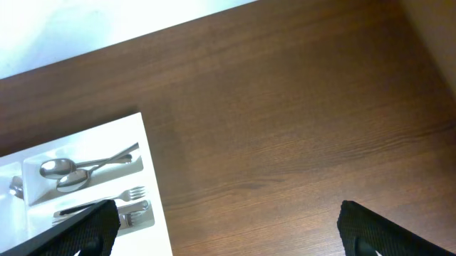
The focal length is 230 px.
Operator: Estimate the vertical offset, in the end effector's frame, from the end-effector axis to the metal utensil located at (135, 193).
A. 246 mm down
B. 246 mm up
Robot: A
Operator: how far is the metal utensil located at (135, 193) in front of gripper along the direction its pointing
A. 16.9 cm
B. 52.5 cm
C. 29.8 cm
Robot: C
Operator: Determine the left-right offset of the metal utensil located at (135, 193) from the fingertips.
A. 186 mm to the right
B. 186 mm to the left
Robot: B
